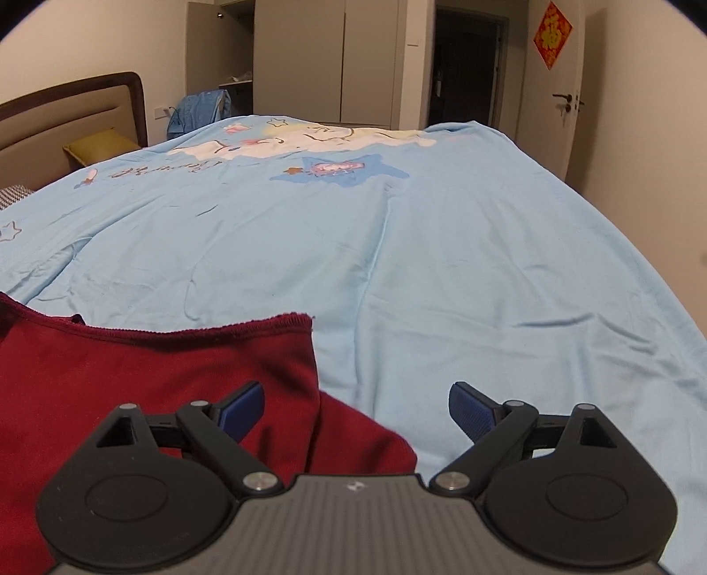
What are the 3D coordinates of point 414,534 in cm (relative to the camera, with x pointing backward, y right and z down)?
(-4.2, 0.9, 3.6)

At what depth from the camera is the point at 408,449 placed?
15.6cm

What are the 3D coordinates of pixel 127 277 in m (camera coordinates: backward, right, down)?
(-0.320, -0.275, -0.035)

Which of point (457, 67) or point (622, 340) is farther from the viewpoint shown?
point (457, 67)

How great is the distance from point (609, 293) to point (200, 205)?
0.620 meters

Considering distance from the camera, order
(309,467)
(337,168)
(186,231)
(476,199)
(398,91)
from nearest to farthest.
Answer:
(309,467), (186,231), (476,199), (337,168), (398,91)

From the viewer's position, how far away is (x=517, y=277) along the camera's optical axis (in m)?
0.328

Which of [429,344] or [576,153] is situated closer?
[429,344]

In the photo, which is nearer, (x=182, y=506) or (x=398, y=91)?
(x=182, y=506)

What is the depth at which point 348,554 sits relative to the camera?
0.038 metres

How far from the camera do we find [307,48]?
2.084 meters

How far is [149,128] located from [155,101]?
0.805ft

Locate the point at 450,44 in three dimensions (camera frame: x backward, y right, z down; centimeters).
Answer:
(-284.7, 110.4, -310.4)

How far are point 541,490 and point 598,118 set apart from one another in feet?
8.348

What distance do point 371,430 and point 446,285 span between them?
190mm

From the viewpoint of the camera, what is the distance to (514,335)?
259 millimetres

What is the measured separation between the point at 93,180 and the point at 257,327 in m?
1.032

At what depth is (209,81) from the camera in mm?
2309

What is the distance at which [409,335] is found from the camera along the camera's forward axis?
25.7 centimetres

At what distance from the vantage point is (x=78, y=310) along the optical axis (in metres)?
0.267

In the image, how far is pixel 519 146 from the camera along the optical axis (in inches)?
89.34

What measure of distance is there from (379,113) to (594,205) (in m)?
1.811

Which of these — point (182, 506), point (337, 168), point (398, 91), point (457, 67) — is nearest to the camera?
point (182, 506)
